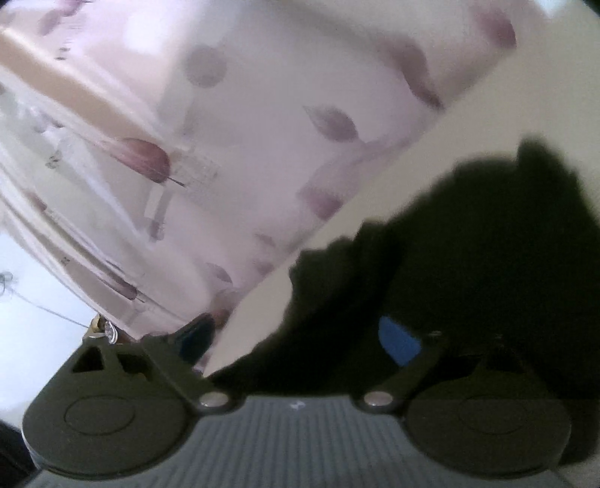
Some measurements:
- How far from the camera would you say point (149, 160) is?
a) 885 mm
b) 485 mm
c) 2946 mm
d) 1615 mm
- b) 485 mm
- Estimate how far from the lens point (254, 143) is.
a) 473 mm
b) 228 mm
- a) 473 mm
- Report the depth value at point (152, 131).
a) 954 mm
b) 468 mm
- b) 468 mm
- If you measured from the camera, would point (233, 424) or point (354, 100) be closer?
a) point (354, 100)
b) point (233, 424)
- b) point (233, 424)
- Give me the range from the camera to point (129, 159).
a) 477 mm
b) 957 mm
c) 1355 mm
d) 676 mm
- a) 477 mm
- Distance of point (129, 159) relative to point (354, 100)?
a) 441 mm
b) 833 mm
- a) 441 mm
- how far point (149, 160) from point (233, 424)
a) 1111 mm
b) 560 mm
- b) 560 mm
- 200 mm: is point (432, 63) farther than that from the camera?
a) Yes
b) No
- a) Yes
